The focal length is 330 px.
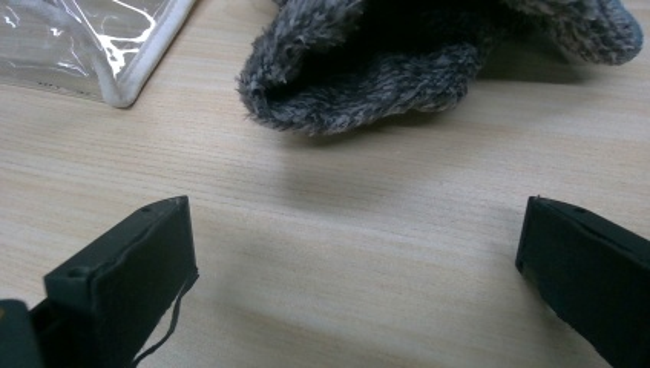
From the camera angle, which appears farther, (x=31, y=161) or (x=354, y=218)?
(x=31, y=161)

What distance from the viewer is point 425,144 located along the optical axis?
0.12 m

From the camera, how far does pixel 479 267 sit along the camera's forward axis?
9.7cm

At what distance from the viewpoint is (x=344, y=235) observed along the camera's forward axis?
4.18 inches

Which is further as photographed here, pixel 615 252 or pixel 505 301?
pixel 505 301

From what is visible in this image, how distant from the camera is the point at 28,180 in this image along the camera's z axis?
131 millimetres

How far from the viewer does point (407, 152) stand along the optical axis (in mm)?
118

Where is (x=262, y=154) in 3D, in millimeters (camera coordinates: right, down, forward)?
(-23, -11, 125)

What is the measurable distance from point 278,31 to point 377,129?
5.5cm

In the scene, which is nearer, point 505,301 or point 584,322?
point 584,322

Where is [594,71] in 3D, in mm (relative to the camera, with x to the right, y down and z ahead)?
(103, -43, 126)

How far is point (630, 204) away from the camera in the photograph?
0.10 metres

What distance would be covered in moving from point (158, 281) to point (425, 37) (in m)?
0.10

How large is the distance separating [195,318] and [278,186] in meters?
0.05

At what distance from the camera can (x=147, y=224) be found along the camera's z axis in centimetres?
6.7

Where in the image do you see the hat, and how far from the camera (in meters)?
(399, 75), 0.101 meters

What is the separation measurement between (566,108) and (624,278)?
3.30 inches

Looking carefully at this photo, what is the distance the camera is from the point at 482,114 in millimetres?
122
